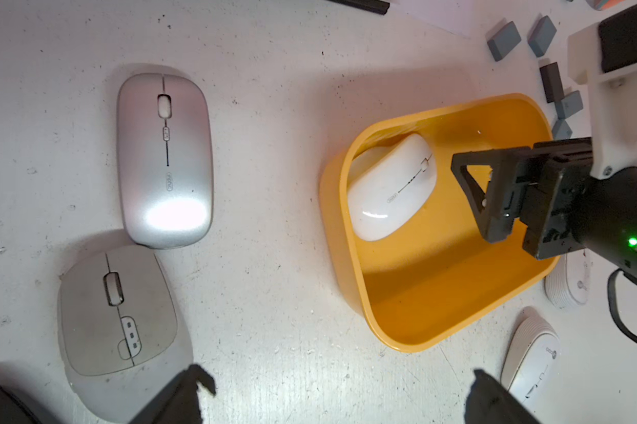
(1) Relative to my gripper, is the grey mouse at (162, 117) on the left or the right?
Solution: Easy: left.
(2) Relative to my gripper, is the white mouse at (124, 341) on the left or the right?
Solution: Easy: left.
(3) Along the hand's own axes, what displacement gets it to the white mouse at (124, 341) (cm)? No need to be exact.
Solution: Go 12 centimeters left, 7 centimeters down and 8 centimeters forward.
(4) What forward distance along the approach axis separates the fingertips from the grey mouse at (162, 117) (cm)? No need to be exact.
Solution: Roughly 16 centimeters.
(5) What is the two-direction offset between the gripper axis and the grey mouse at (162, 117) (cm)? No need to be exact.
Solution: The in-plane displacement from the gripper axis to the grey mouse at (162, 117) amounts to 11 centimeters left and 3 centimeters up.
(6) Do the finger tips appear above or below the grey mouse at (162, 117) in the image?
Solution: The finger tips appear below the grey mouse at (162, 117) in the image.
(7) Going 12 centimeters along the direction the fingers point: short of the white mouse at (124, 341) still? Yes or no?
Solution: No.
